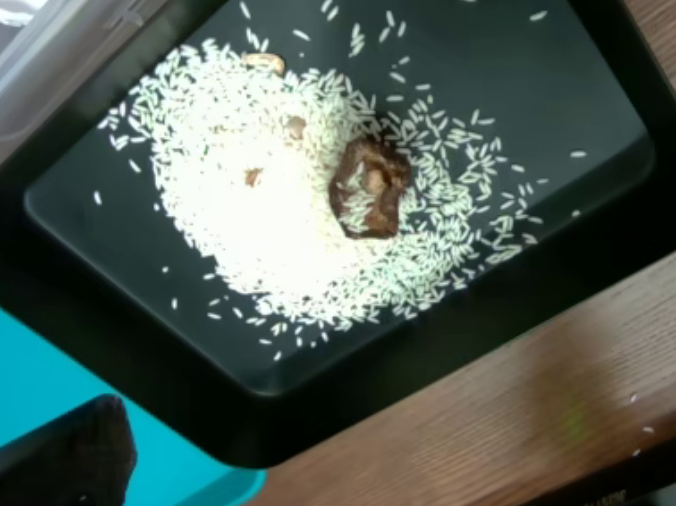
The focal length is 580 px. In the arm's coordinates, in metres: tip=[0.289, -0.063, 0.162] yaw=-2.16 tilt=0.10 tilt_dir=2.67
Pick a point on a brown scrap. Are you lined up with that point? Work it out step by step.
Brown scrap: pixel (372, 188)
Where the gripper would land: (404, 96)
Error right in the picture ≈ -0.013 m
Error up in the picture ≈ -0.031 m
Picture right, in the arm's axes = (cos(yaw), sin(yaw)) = (cos(-2.16), sin(-2.16)) = (-0.556, -0.831)
Picture up, in the arm's axes = (-sin(yaw), cos(yaw)) = (0.831, -0.556)
Move = error right × picture right + error up × picture up = -0.013 × (-0.556, -0.831) + (-0.031) × (0.831, -0.556) = (-0.019, 0.028) m
Target = tip + move = (0.289, -0.063) + (-0.019, 0.028) = (0.270, -0.035) m
Length of the move = √((-0.019)² + 0.028²) = 0.034 m
Lined up (within 0.02 m)? 0.034 ≥ 0.02, so no
